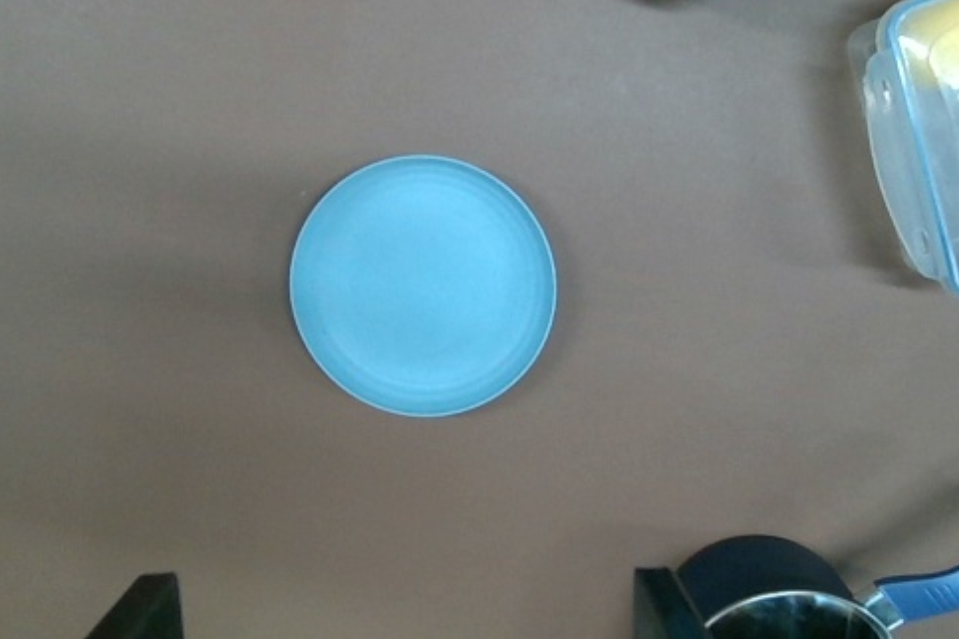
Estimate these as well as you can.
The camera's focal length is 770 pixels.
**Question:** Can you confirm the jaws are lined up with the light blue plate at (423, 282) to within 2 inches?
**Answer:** Yes

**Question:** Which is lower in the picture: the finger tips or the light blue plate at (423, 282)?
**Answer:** The finger tips

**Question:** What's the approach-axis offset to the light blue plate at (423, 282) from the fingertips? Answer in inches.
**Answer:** 17.3

